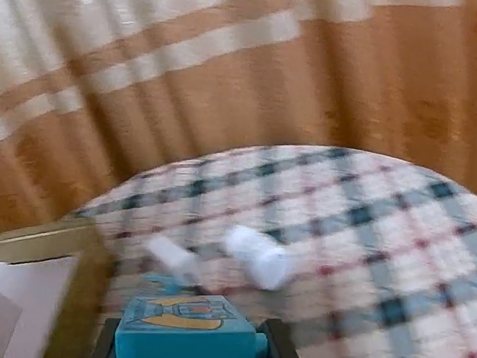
Q1. A robot computes the horizontal offset from the white bottle at x=266, y=259 to the teal toy block at x=187, y=353 in image pixels, with x increasing rightward. Is that offset positive or negative?
A1. negative

Q2. Were this image turned on its side clockwise, would the teal toy block at x=187, y=353 be shown above or below the white bottle at x=266, y=259?
A2. above

Q3. Would the lens need a longer focus distance for the teal toy block at x=187, y=353 than for the white bottle at x=266, y=259?
A3. no

Q4. If a fog effect that thickens with distance were added to this image, which of the white bottle at x=266, y=259 or the teal toy block at x=187, y=353 would stay more clearly visible?
A4. the teal toy block

